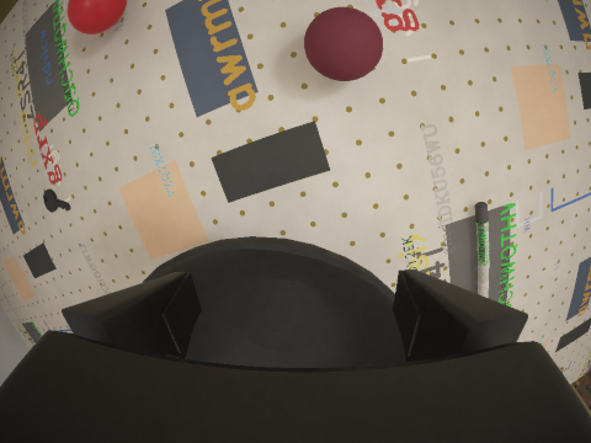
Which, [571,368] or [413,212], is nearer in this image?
[413,212]

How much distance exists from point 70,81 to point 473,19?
0.954ft

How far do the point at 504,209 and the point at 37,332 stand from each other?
0.578 meters

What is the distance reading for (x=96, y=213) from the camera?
0.610ft

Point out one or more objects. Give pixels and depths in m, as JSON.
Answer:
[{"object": "key", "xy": [54, 202], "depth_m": 0.183}, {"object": "ball", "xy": [344, 43], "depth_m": 0.103}, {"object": "bowl", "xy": [286, 305], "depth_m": 0.194}, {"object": "pen", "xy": [483, 247], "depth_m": 0.162}]

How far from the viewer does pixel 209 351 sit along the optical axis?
0.653ft

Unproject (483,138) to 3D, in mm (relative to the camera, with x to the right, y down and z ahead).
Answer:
(120, -54, 145)

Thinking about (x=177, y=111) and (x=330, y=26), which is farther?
(x=177, y=111)

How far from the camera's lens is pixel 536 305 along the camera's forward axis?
0.187 meters

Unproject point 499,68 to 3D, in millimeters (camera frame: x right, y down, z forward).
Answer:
(130, -100, 127)

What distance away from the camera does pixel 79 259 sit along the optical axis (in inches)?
8.05

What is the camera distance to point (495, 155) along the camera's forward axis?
14.8 cm

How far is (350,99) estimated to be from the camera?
146 mm

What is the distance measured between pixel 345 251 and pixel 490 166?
0.115 metres

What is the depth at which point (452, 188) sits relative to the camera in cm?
15.9

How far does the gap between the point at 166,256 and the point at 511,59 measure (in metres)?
0.282

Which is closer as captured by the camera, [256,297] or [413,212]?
[413,212]

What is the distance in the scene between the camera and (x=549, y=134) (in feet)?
0.446
